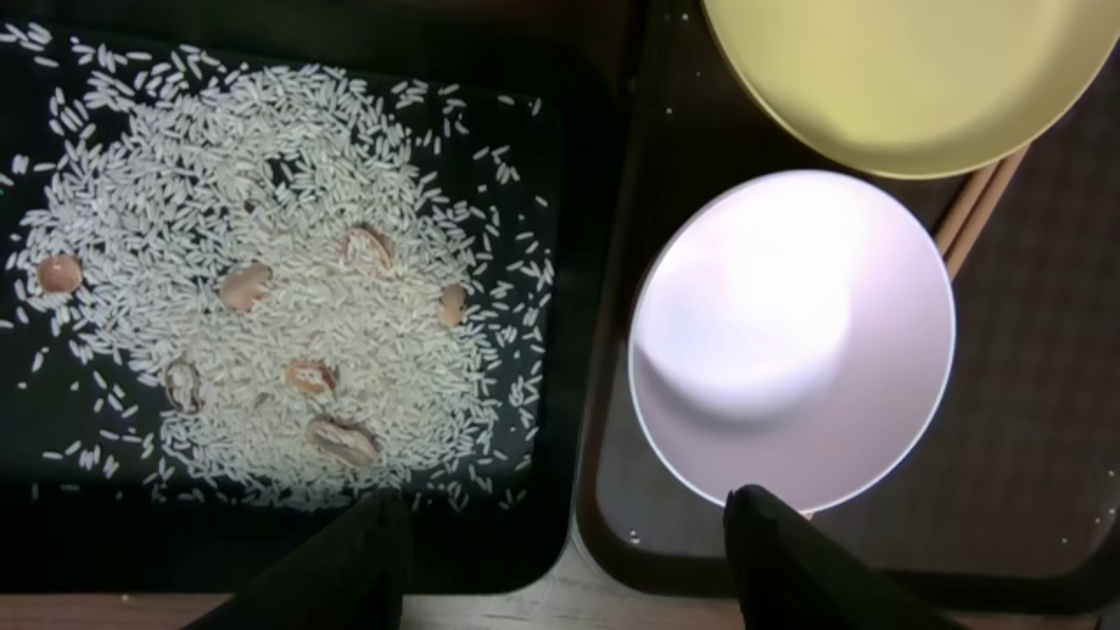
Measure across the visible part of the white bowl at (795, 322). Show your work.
Physical span ≈ 11.4 cm
Edge pixels: (632, 326), (951, 353)
Span in pixels = sqrt((951 - 632)^2 + (353 - 326)^2) = 320 px
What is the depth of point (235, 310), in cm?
20.3
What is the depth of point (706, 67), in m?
0.218
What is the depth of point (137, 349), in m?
0.201
